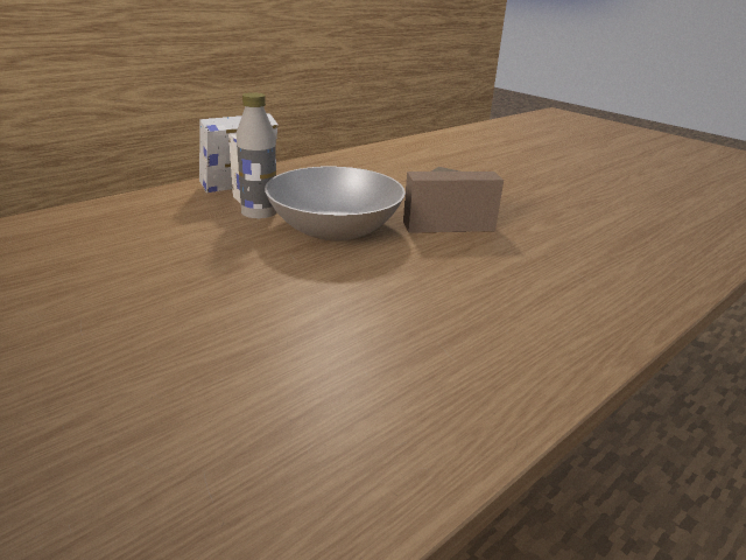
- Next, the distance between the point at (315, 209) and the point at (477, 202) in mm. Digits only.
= 235
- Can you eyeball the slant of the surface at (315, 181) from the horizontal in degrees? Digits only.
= 60
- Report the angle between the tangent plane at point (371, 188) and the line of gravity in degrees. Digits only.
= 32
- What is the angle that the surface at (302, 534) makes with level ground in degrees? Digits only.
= 0
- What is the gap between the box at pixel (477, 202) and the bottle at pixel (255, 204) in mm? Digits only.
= 187
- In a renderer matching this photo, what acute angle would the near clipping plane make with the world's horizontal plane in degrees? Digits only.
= 61
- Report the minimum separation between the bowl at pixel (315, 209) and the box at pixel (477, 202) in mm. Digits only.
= 6
